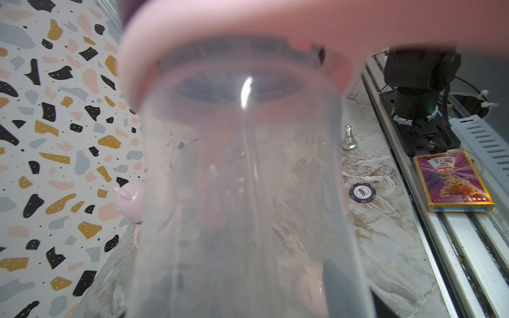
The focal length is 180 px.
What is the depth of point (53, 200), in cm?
44.2
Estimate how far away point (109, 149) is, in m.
0.563
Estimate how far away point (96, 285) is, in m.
0.446
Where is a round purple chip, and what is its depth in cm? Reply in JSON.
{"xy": [363, 192], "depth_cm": 32.9}
